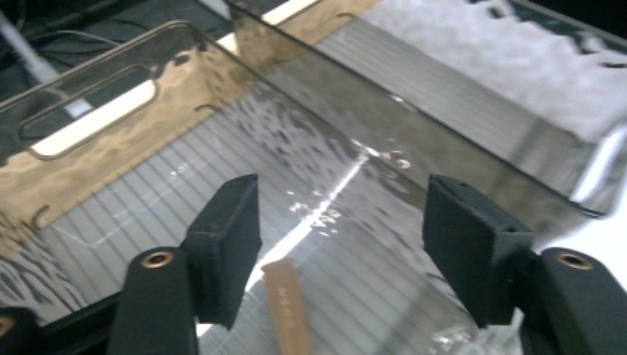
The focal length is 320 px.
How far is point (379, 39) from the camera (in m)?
0.324
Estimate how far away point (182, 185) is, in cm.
22.9
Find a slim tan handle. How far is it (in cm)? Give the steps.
Pixel: (281, 281)
Edge pixels: (273, 311), (303, 305)
Size in the image = √((303 - 273)² + (311 - 305)²) = 31 px
Actual size ≈ 1.8 cm
Depth = focal length · actual size / size in the image = 320 · 1.8 / 31 = 18.6 cm
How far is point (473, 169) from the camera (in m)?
0.166
